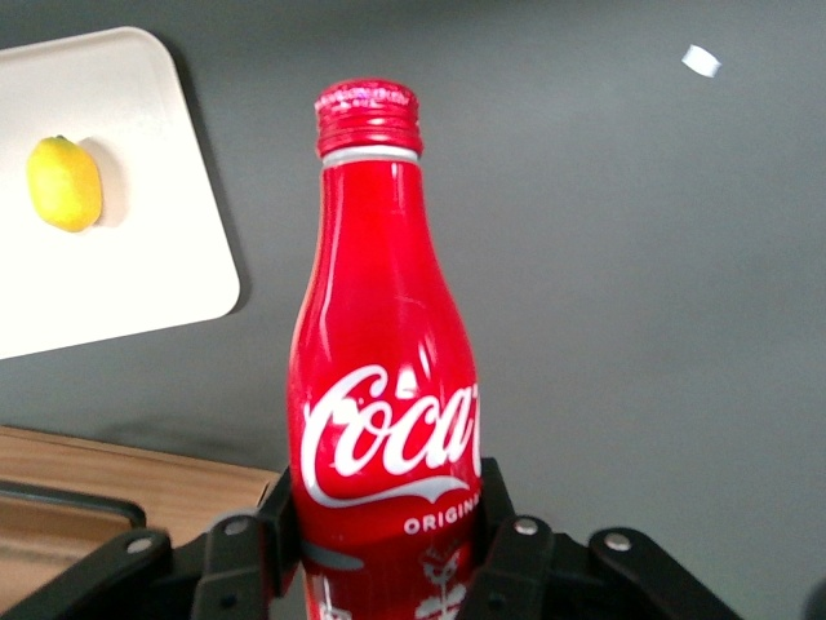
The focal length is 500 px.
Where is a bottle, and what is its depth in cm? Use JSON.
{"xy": [382, 388], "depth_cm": 10.9}
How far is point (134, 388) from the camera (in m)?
0.53
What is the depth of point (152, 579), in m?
0.10
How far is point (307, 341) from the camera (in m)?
0.12
